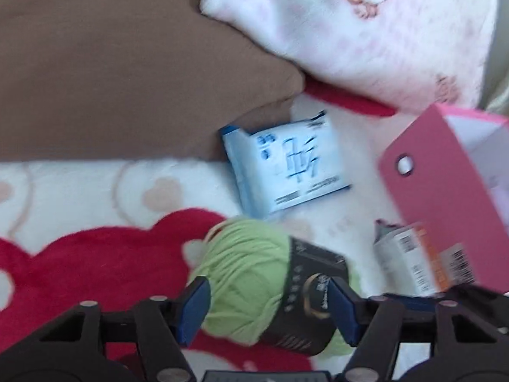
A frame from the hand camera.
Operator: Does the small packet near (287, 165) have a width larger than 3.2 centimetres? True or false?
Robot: True
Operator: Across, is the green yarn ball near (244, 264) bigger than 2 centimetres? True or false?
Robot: True
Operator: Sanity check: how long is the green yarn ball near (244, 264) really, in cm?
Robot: 7.6
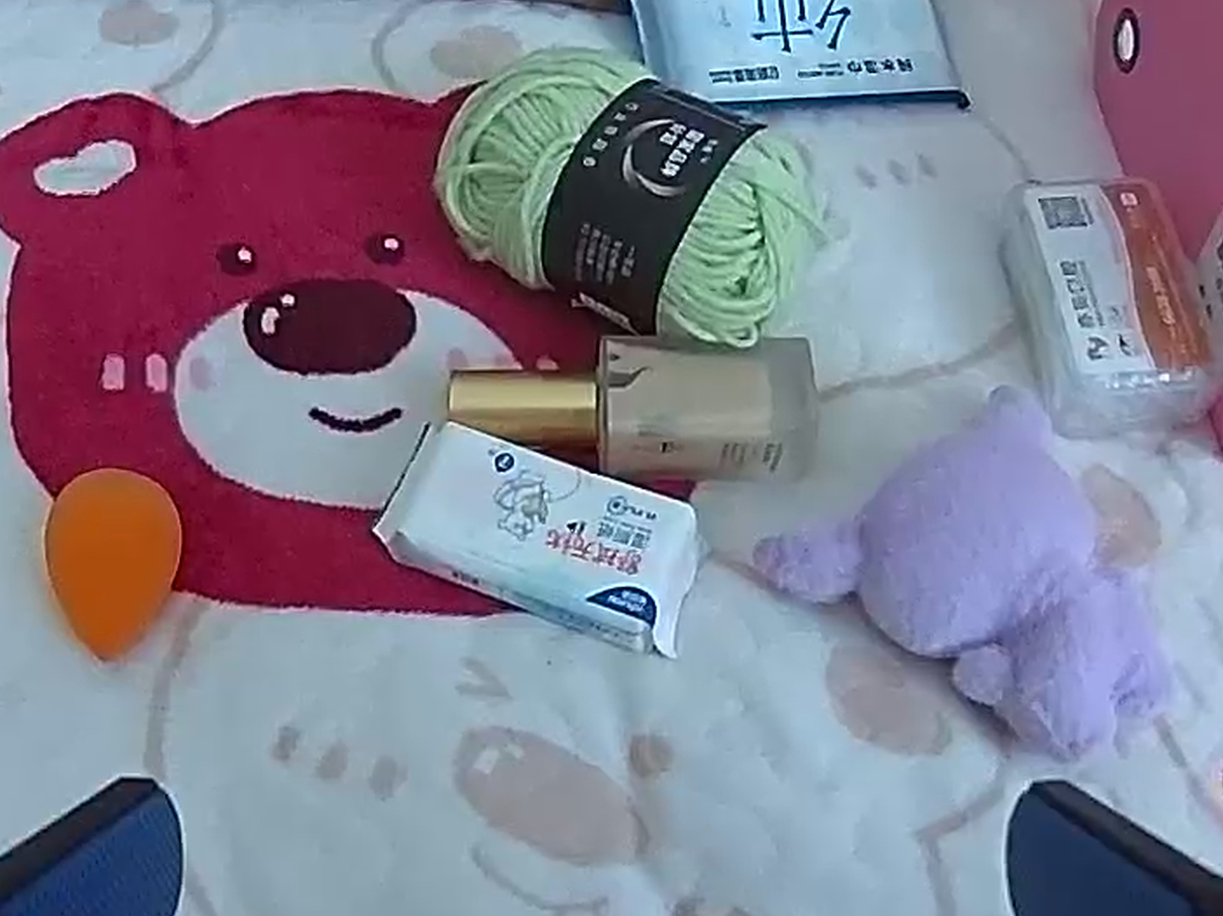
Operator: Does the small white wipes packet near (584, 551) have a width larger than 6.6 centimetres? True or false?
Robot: False
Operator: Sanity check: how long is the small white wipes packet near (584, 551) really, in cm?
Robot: 8.7
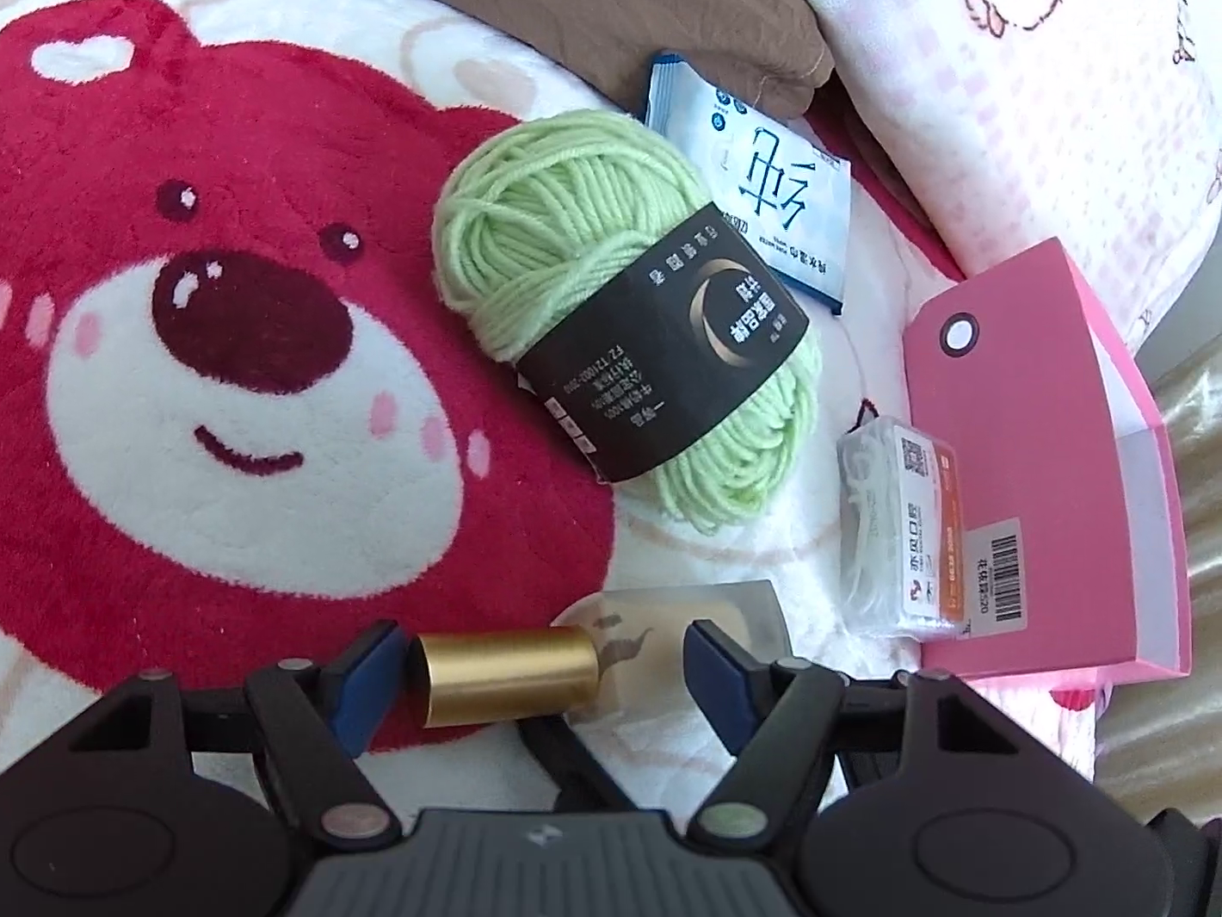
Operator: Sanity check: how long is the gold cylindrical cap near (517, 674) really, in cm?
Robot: 4.4
